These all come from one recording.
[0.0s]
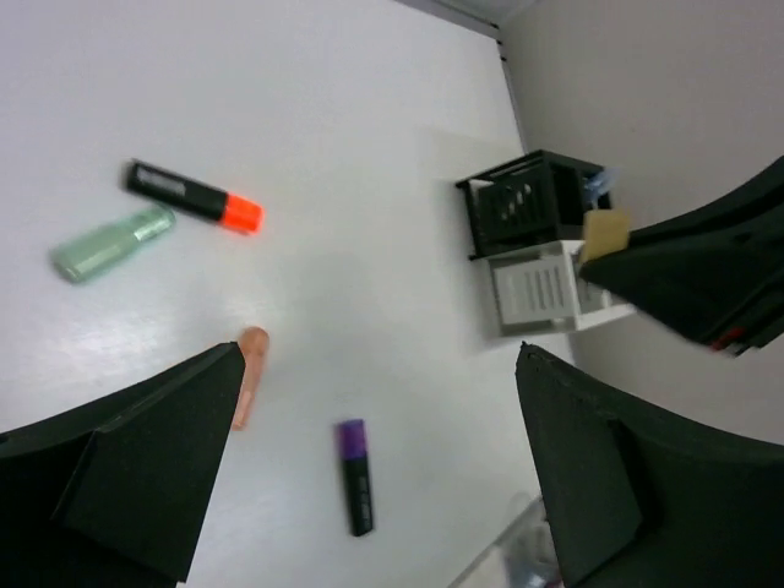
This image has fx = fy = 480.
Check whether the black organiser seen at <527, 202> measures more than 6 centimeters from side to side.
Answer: yes
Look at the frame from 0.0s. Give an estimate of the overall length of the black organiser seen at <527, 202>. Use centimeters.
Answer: 16.3
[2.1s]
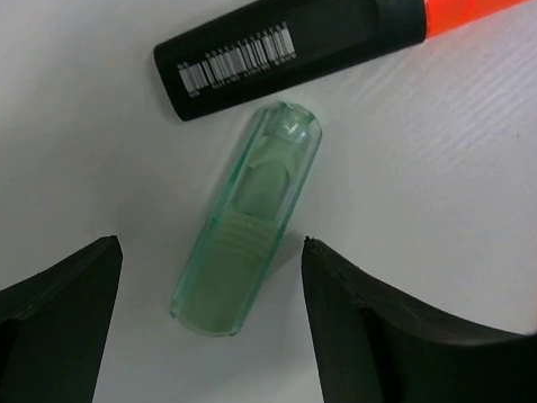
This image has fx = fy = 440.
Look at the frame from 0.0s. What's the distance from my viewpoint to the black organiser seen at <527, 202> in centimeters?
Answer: 58.1
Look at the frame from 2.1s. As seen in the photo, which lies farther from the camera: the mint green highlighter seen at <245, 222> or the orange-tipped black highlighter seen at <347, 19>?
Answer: mint green highlighter
